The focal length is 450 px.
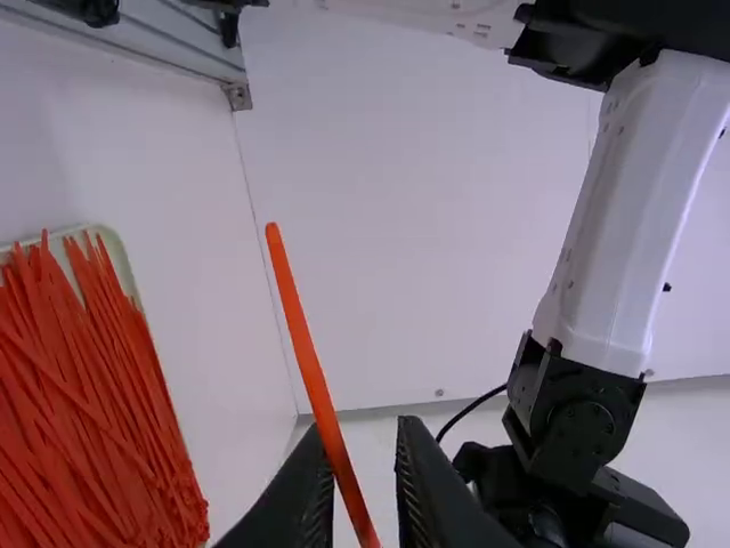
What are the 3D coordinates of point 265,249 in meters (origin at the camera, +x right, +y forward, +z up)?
(-0.187, 0.828, 0.055)

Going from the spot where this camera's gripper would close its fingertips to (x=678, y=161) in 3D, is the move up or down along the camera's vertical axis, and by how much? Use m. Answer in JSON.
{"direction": "up", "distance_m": 0.099}

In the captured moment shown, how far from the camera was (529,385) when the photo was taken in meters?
0.283

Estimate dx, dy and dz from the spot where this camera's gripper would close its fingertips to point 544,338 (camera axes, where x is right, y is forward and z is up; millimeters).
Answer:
(112, 187, -3)

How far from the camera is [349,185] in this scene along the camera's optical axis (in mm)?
789

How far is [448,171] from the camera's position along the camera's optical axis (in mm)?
775

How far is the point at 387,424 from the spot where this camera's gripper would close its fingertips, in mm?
870

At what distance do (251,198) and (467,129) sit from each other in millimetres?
393

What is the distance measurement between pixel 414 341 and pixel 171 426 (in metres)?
0.513

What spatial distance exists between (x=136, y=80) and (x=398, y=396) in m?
0.706

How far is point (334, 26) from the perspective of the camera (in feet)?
2.348

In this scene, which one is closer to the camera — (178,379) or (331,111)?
(178,379)

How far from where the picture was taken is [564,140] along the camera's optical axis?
29.58 inches

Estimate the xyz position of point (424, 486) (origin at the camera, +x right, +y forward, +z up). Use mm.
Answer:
(8, 65, -30)

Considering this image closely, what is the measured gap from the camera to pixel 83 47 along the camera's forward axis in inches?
15.88

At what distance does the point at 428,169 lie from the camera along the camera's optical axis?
2.546 feet

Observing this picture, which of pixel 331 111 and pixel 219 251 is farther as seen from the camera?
pixel 331 111

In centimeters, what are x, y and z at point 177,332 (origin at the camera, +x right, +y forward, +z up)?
(-21.6, 50.9, -6.1)

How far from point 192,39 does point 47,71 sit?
0.242 metres

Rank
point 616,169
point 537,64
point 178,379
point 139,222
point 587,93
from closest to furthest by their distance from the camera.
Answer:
1. point 616,169
2. point 537,64
3. point 139,222
4. point 178,379
5. point 587,93

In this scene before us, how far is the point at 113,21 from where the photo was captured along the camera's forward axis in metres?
0.370

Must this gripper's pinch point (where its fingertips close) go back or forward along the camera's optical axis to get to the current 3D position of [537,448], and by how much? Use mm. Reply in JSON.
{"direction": "forward", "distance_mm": 175}

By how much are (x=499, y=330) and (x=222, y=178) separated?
566mm

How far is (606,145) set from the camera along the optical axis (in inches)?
10.39

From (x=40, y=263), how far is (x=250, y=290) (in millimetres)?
436

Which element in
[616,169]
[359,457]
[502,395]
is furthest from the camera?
[502,395]
